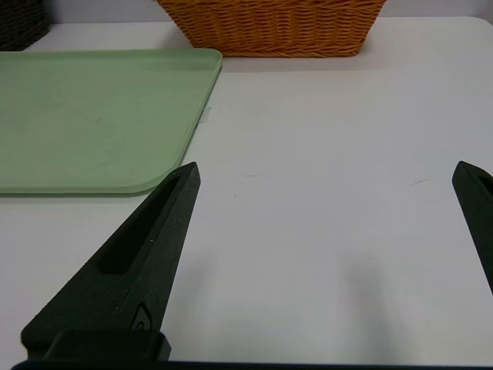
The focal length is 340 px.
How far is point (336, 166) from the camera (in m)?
0.278
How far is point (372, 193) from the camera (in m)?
0.253
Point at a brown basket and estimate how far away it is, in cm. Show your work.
Pixel: (304, 29)
Edge pixels: (179, 28), (370, 28)
Span in pixels = 370 - 179 = 191 px
True span ≈ 23.8 cm
Depth = focal length · true span / span in pixels = 340 · 23.8 / 191 = 42.4 cm
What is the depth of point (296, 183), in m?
0.263
